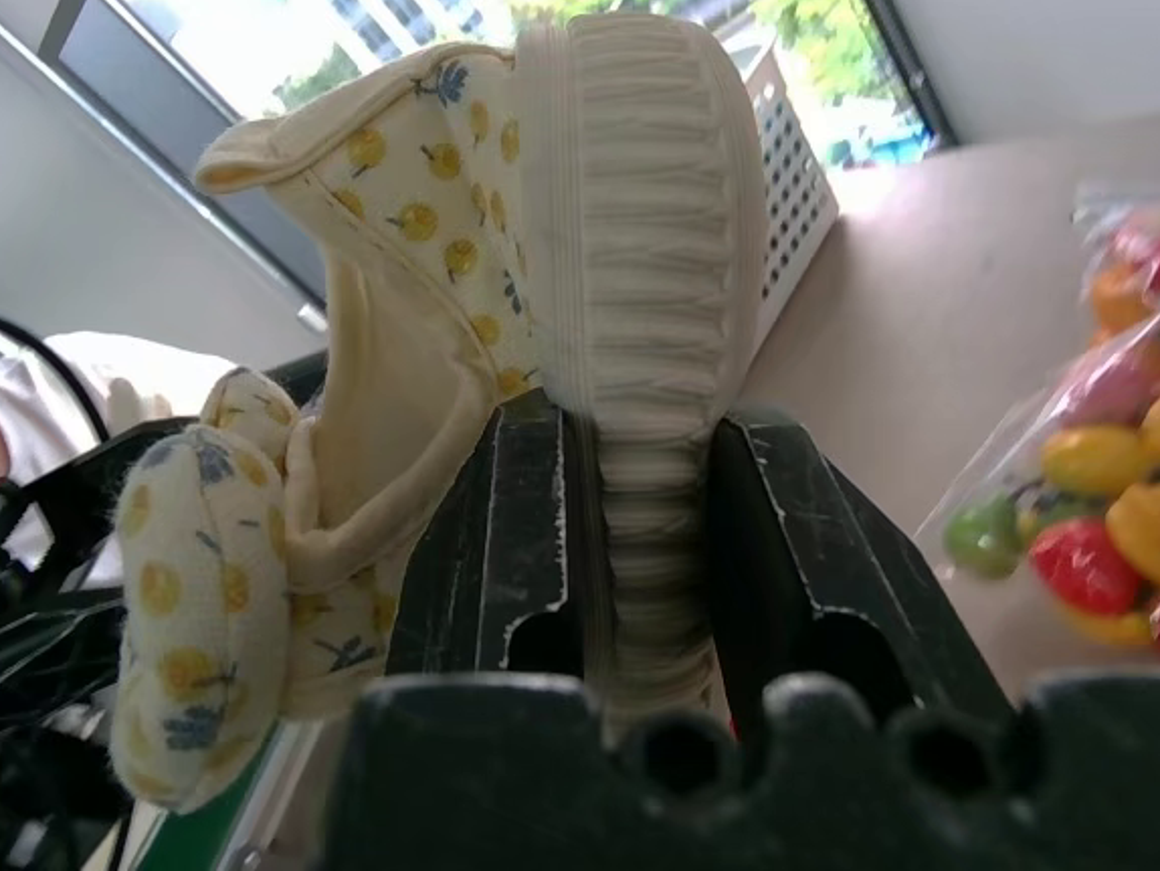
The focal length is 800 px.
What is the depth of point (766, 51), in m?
0.545
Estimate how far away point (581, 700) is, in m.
0.055
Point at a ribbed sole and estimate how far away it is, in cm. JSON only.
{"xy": [639, 142], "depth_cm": 8.6}
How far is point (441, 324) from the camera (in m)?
0.128
